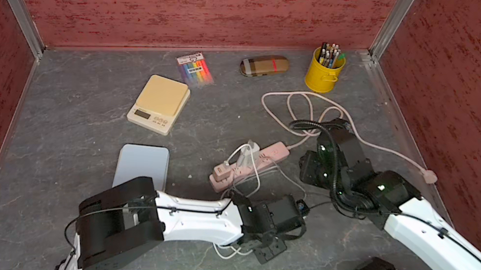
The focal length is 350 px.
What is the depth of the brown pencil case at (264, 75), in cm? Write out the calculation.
Real span ≈ 11.9 cm
Endpoints: (246, 76), (282, 74)
Span in pixels = sqrt((282 - 246)^2 + (76 - 74)^2) = 36 px
Depth = focal length * real span / span in pixels = 350 * 11.9 / 36 = 115.7 cm
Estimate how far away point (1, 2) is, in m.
1.048
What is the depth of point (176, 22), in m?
1.179
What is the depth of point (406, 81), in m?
1.108
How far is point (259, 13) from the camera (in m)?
1.140
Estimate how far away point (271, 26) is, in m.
1.182
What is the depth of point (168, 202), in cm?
50.8
